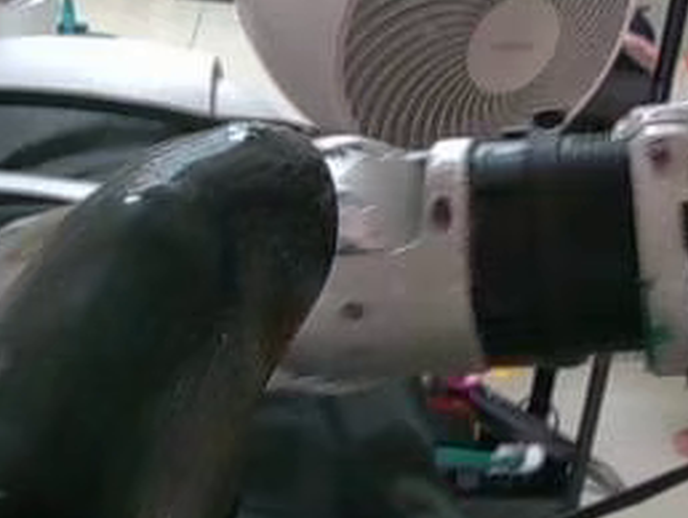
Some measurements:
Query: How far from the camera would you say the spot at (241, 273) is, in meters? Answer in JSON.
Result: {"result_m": 0.083}
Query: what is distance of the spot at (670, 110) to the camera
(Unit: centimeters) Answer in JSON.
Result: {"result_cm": 25.0}
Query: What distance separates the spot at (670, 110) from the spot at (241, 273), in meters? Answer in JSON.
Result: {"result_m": 0.191}
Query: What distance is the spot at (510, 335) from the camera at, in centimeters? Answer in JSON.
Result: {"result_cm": 24.3}
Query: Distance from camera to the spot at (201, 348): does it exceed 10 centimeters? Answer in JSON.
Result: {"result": false}
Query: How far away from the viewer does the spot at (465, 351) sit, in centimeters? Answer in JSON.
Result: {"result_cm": 24.6}
